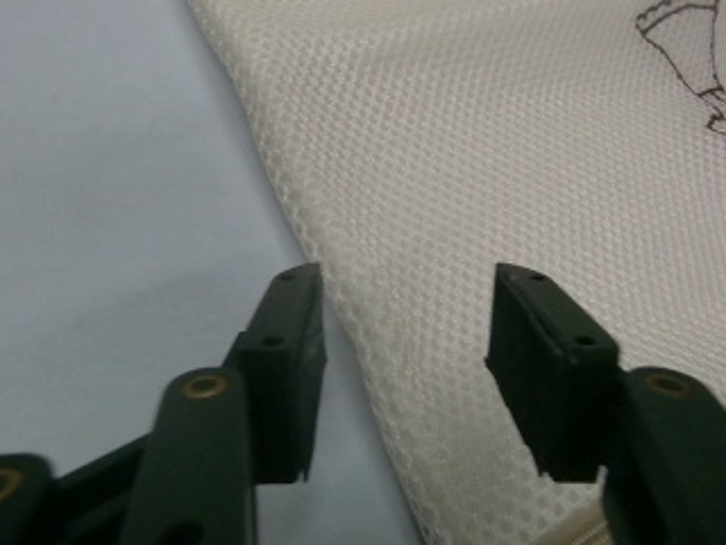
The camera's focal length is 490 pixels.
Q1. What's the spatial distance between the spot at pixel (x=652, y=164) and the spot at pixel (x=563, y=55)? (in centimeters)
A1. 5.6 cm

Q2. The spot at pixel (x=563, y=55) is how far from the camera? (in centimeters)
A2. 19.8 cm

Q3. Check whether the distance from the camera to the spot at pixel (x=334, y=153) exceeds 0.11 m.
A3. yes

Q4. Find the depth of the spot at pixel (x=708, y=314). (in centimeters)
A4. 16.3 cm

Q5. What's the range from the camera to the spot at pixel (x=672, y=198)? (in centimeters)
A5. 18.3 cm

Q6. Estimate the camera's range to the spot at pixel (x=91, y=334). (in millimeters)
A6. 118 mm

